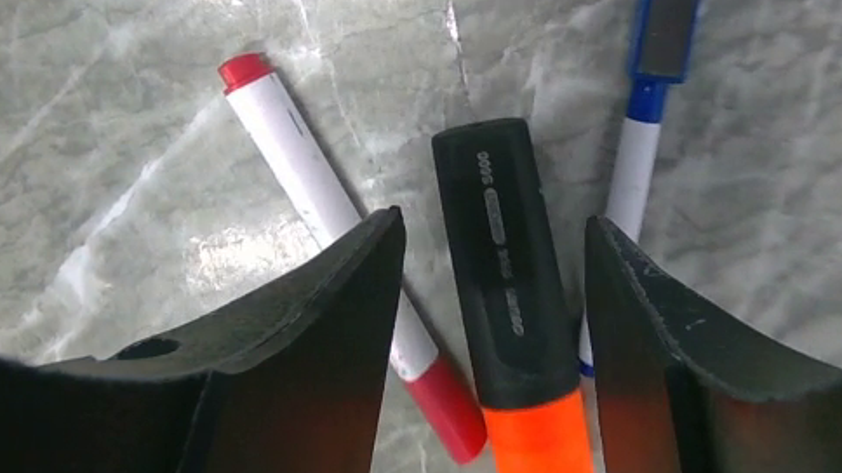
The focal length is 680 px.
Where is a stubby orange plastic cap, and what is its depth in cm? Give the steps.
Location: (541, 444)
Edge pixels: (495, 464), (589, 444)
Apparent span = sqrt((589 - 495)**2 + (464 - 444)**2) = 96 px
Physical span ~ 2.6 cm
Distance from the camera = focal length * physical span / apparent span = 680 * 2.6 / 96 = 18.4 cm
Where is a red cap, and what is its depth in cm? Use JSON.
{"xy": [441, 392], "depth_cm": 18.3}
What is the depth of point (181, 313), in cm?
18.5
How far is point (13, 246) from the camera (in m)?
0.180
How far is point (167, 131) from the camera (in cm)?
17.3
